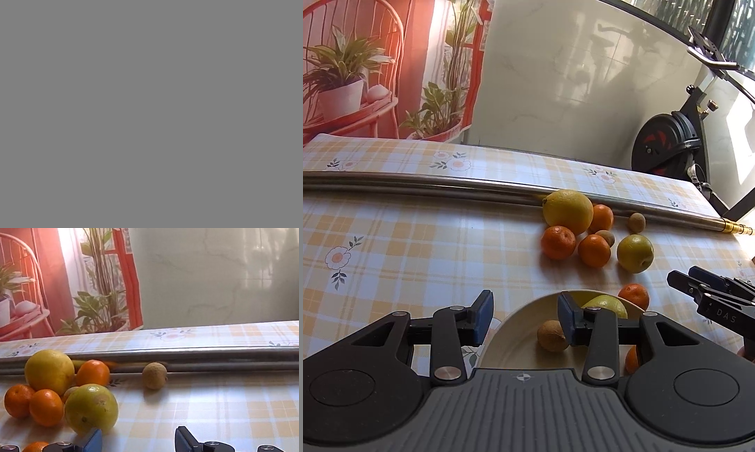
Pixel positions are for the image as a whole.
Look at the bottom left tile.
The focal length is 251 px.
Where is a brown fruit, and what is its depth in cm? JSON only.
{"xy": [154, 375], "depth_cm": 25.4}
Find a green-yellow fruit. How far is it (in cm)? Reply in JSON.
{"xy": [91, 409], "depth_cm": 19.5}
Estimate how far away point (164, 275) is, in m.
1.244
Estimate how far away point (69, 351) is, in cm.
39.7
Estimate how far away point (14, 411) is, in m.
0.241
